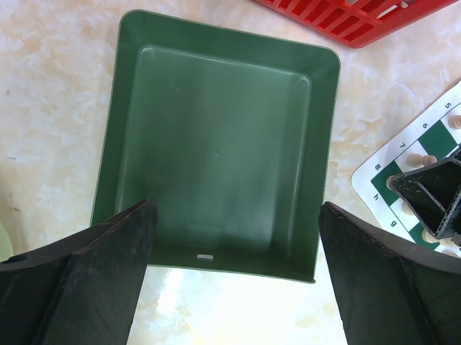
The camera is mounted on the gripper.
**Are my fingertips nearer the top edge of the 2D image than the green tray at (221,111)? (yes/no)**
No.

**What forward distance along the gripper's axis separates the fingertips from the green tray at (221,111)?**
Around 14.9 cm to go.

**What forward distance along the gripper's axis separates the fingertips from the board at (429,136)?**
Around 15.4 cm to go.

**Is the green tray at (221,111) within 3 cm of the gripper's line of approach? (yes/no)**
no

